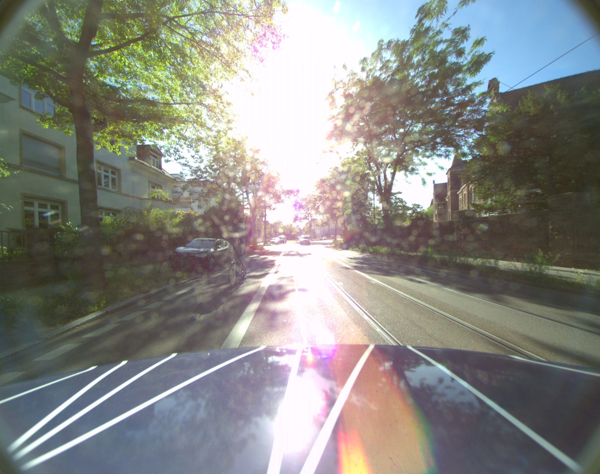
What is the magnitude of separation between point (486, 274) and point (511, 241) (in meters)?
3.73

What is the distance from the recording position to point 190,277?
26.3 ft

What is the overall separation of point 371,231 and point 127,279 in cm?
2548

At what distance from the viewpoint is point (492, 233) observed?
1089 centimetres

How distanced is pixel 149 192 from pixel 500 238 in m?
26.5

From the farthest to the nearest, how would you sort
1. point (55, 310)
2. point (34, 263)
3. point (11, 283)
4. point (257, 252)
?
point (257, 252) > point (34, 263) > point (11, 283) > point (55, 310)

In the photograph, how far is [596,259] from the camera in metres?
7.19

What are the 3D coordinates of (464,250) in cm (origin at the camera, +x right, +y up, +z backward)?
(972, -66, -1254)

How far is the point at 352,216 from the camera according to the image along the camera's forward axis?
4205cm

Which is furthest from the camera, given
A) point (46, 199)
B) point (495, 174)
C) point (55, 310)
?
point (495, 174)

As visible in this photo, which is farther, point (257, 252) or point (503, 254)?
point (257, 252)

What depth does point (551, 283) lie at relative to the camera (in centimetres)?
617

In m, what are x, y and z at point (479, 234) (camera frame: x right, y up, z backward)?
(9.82, 0.28, -11.58)

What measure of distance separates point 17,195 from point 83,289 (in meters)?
10.5

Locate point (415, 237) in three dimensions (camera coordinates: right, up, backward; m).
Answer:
(9.53, 0.19, -17.60)

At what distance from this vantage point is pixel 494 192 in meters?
16.9

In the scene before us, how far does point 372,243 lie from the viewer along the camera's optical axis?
26.9m

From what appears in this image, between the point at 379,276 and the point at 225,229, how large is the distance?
2338 centimetres

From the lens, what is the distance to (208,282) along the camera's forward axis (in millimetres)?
8464

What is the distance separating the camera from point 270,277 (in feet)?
29.3

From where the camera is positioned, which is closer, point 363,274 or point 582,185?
point 363,274

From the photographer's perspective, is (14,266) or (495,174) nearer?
(14,266)

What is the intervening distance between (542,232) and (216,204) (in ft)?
118
